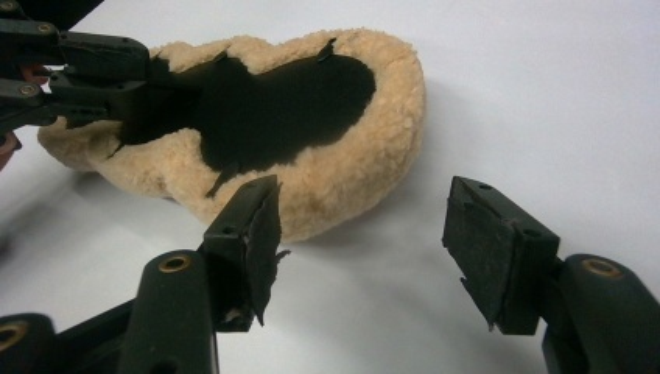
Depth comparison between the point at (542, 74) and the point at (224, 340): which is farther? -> The point at (542, 74) is further.
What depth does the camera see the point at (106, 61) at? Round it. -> The camera is 0.18 meters from the point at (106, 61).
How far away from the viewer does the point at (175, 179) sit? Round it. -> I'd estimate 0.15 meters.
